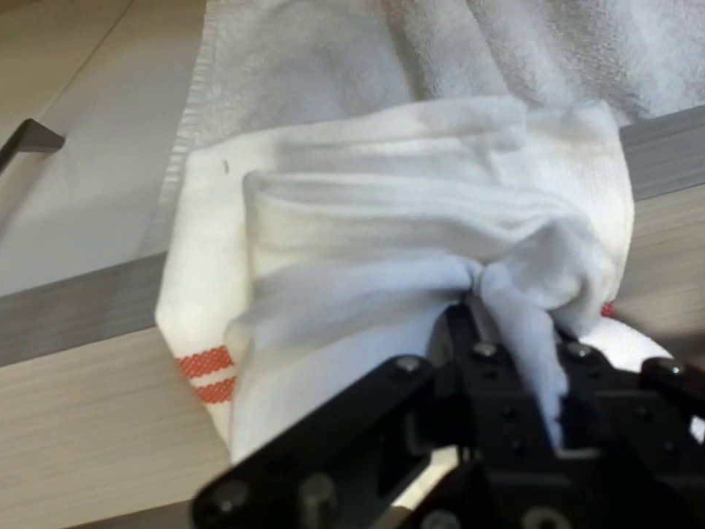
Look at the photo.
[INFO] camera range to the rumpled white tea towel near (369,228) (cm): 15.9
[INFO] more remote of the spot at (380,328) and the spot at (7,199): spot at (7,199)
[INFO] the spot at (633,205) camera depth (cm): 15.2
